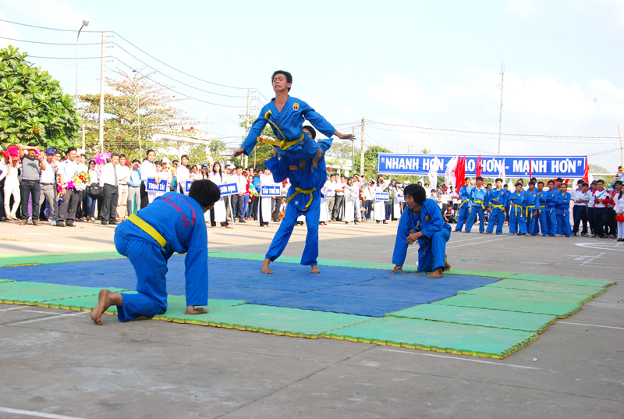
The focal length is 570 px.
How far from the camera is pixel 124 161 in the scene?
15.1 metres

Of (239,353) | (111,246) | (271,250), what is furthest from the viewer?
(111,246)

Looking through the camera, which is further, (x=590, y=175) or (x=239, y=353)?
(x=590, y=175)

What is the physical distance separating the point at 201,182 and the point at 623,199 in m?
15.6

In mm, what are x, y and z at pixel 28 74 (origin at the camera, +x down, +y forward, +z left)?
(-4347, 18234, 9133)

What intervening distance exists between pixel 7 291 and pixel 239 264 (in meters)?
3.18

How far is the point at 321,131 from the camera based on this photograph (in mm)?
6941

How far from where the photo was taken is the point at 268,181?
18844 millimetres

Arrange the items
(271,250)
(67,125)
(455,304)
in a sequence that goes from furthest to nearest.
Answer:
(67,125)
(271,250)
(455,304)

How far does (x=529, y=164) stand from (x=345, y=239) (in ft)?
62.5

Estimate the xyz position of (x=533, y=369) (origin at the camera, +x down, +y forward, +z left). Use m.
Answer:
(0.91, 3.22, -1.26)

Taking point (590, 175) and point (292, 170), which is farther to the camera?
point (590, 175)

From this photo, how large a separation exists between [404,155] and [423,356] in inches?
1171

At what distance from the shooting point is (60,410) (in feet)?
7.75

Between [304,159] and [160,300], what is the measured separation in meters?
3.36

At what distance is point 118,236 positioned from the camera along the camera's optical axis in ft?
14.0

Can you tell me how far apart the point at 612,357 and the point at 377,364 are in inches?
61.6

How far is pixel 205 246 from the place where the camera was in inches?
171

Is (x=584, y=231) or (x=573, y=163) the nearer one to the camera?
(x=584, y=231)

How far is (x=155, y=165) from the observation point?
51.0 ft

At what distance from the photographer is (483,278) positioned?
7219 millimetres

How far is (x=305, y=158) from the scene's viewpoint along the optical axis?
710cm

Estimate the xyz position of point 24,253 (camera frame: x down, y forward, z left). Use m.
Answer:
(0.65, 8.47, 4.30)
